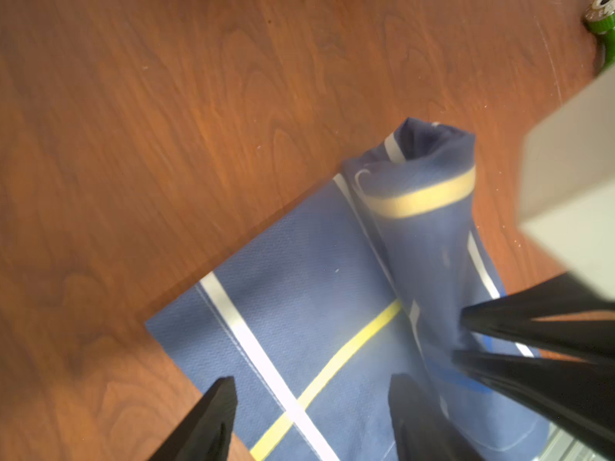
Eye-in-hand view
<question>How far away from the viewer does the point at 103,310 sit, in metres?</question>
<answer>0.140 m</answer>
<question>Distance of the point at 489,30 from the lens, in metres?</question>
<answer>0.257 m</answer>
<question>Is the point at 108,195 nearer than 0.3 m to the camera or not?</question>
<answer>Yes</answer>
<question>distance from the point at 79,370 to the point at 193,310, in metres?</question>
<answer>0.057 m</answer>
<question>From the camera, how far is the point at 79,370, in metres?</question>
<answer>0.136 m</answer>
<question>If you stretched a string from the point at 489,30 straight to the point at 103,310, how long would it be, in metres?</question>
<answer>0.392 m</answer>
